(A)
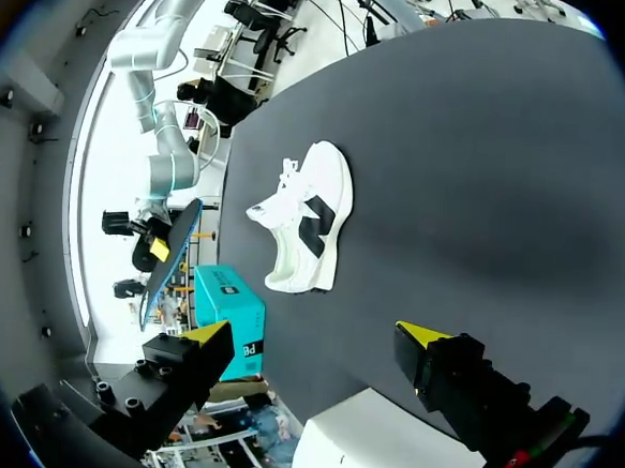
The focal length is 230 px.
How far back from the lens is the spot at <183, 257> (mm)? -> 2648
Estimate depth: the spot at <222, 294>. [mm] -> 662
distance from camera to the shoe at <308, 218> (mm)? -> 380
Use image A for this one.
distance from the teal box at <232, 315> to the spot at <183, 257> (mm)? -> 2536
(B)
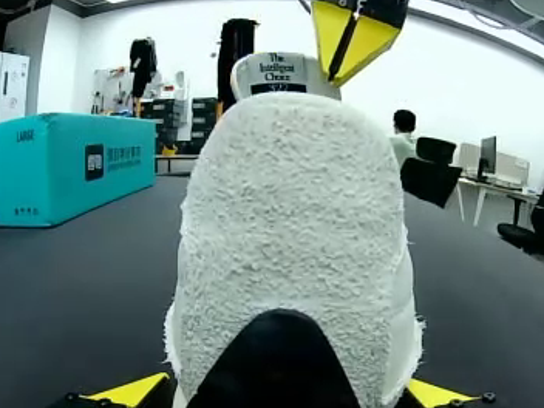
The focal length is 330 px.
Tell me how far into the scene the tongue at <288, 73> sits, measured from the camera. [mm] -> 148
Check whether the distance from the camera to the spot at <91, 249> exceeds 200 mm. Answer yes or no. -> yes
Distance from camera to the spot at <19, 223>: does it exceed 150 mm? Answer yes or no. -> yes
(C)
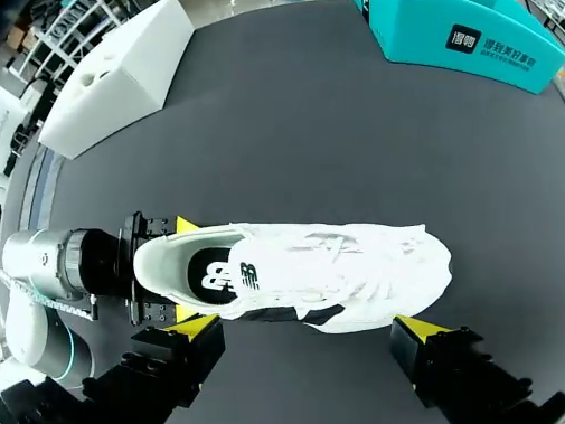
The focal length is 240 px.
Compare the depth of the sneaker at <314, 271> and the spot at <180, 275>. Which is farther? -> spot at <180, 275>
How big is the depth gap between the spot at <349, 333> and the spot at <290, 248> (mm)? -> 53
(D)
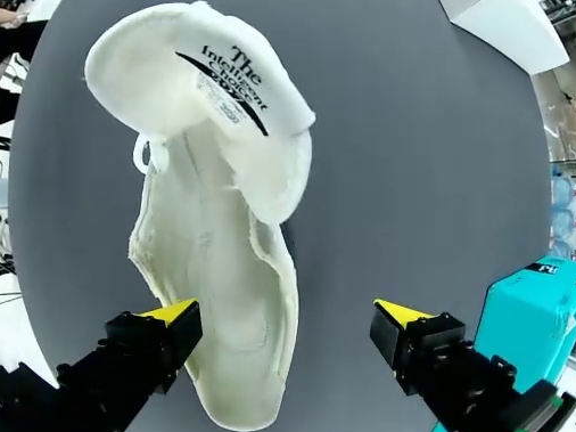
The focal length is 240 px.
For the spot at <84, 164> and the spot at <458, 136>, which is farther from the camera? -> spot at <458, 136>
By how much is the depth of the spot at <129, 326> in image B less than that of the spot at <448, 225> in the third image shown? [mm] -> 53
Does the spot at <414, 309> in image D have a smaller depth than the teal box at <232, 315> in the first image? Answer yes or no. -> yes
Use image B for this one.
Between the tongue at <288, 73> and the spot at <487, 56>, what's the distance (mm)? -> 4019
